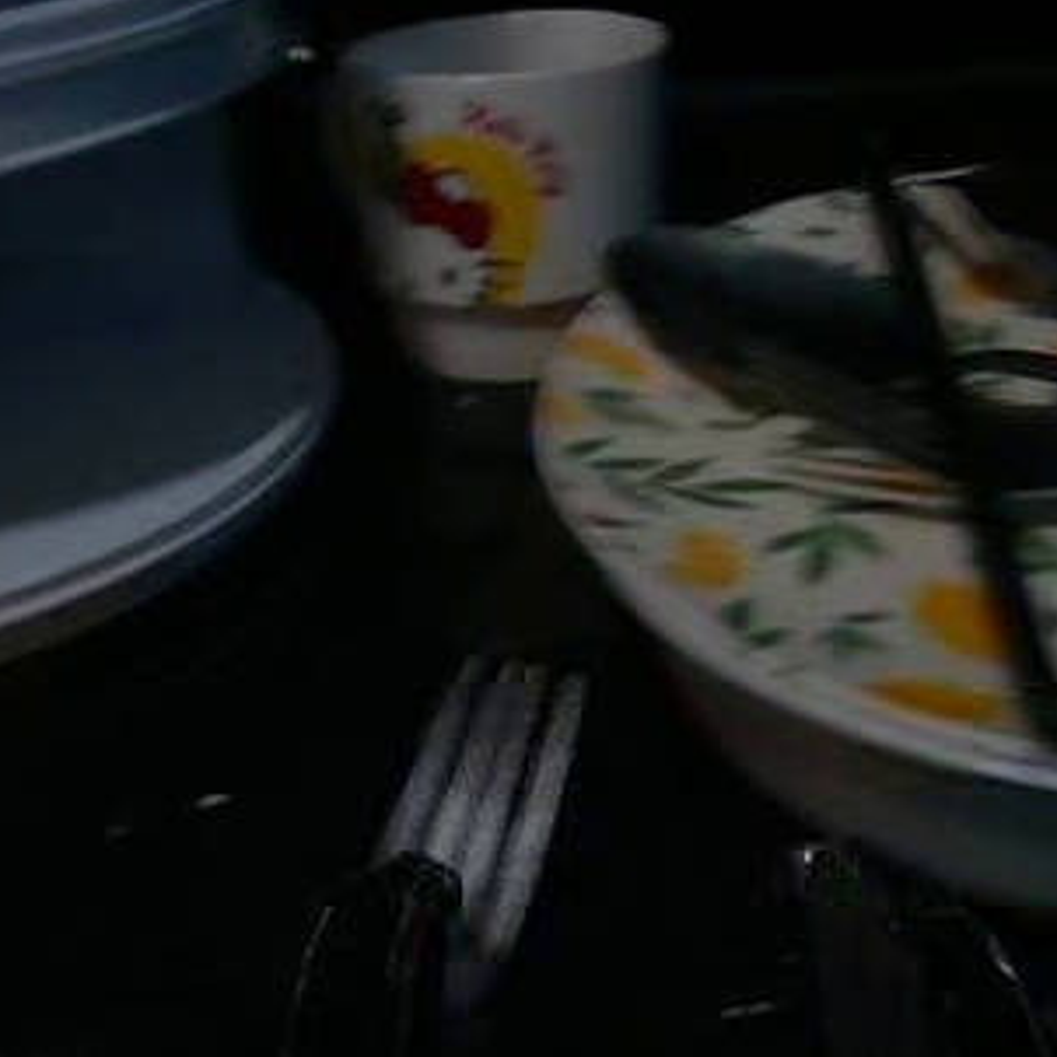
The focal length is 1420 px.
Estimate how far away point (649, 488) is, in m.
0.220
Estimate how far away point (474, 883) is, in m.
0.212
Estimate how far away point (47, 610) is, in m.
0.276
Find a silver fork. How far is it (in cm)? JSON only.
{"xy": [481, 799], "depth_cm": 22.7}
